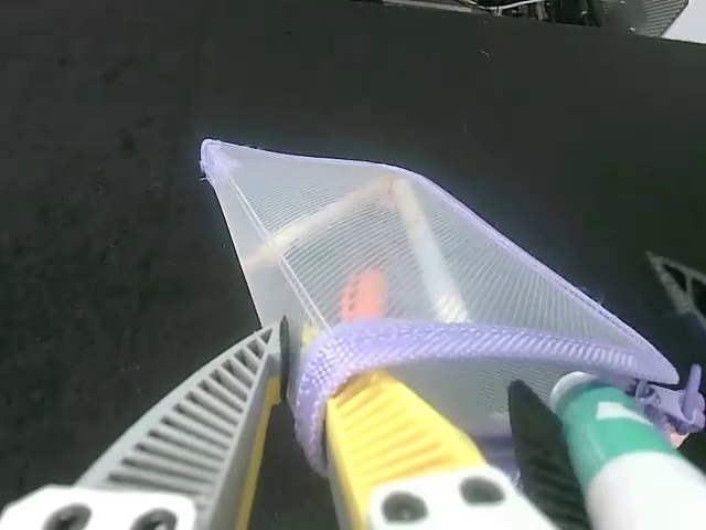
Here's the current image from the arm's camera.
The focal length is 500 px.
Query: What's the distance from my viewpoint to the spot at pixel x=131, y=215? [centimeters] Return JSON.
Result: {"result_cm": 27}
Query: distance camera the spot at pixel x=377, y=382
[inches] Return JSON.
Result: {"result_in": 4}
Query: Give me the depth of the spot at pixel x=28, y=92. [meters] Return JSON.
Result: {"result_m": 0.30}
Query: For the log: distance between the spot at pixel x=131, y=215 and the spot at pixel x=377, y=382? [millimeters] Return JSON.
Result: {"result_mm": 213}
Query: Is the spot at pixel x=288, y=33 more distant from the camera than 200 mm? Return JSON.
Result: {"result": true}
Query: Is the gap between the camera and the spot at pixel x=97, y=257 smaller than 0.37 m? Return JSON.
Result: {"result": true}
